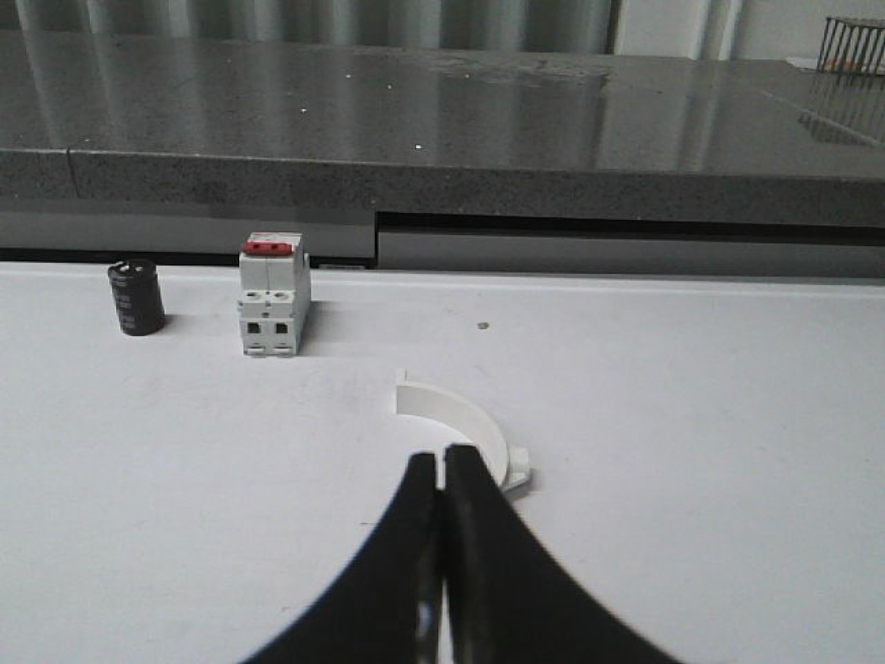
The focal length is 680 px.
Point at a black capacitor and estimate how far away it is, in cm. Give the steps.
Pixel: (140, 311)
Edges: (130, 260), (143, 335)
Span in the image = √((143 - 130)² + (335 - 260)²) = 76 px
Physical span ≈ 5.2 cm
Depth = focal length · physical span / span in the image = 680 · 5.2 / 76 = 46.5 cm
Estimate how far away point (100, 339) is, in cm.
47.1
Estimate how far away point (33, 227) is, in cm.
56.6
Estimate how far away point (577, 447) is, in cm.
39.2
